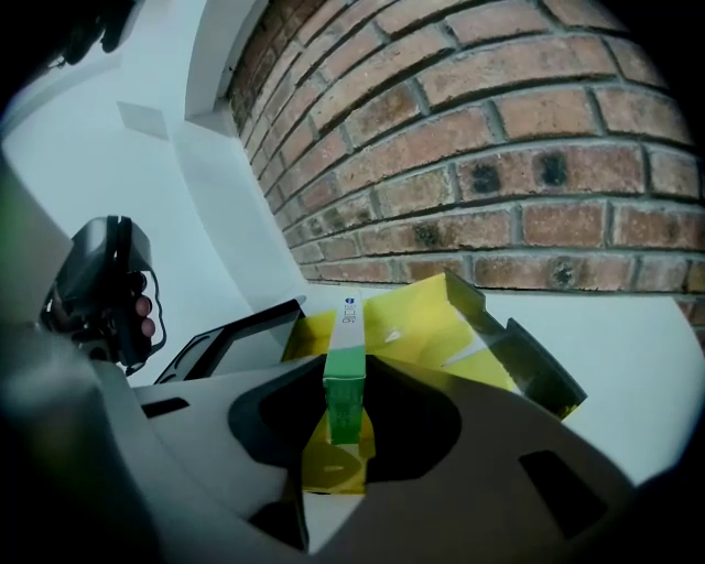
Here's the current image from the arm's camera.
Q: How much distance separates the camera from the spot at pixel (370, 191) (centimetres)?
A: 24.2 cm
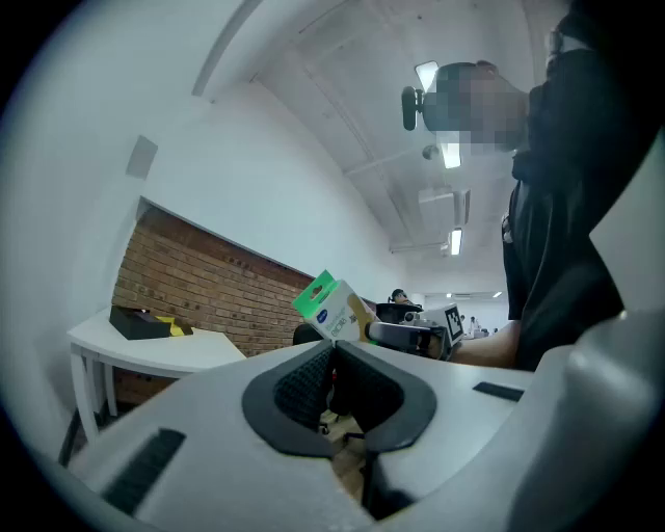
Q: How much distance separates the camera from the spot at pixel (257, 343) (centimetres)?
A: 122.2 cm
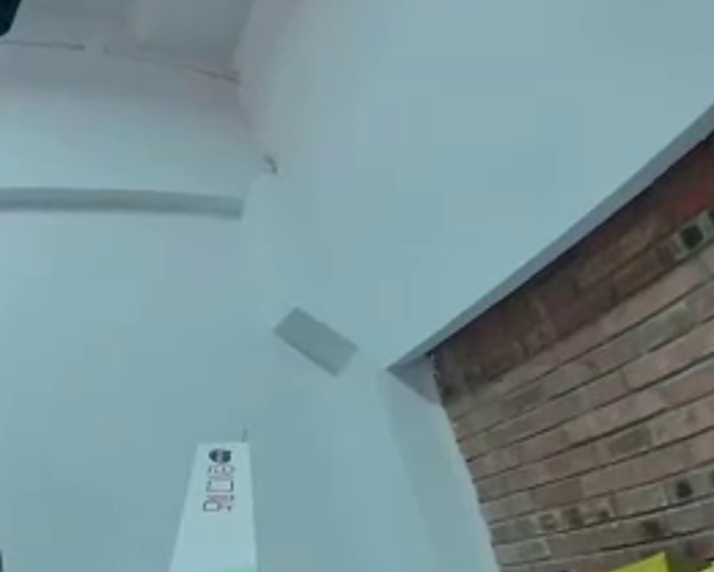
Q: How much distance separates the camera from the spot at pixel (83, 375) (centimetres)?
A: 85.1 cm
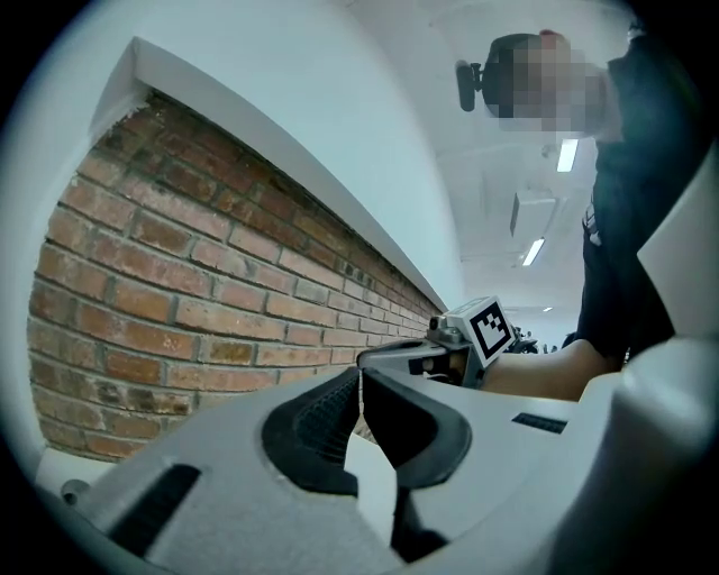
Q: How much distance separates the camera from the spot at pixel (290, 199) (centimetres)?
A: 41.0 cm
